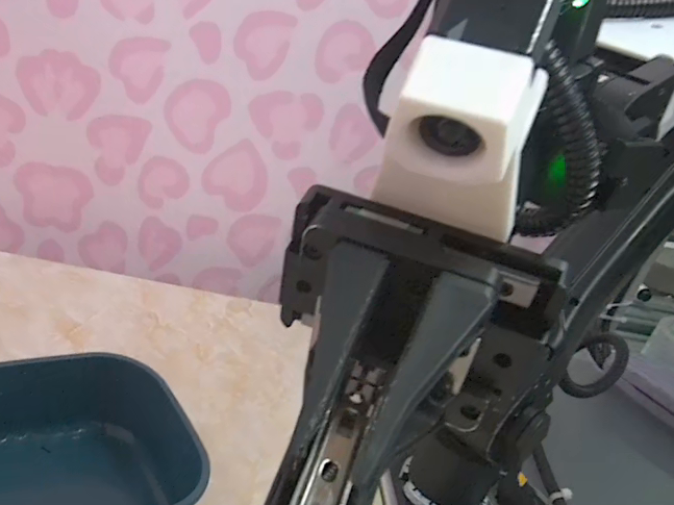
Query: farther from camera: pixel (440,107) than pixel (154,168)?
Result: no
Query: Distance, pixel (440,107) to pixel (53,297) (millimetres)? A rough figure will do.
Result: My estimate is 574 millimetres.
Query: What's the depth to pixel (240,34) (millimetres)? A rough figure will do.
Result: It's roughly 750 millimetres from the lens.
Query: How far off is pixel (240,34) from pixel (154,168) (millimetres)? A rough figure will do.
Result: About 157 millimetres, straight-line.
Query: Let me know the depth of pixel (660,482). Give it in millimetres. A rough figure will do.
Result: Its depth is about 711 millimetres.
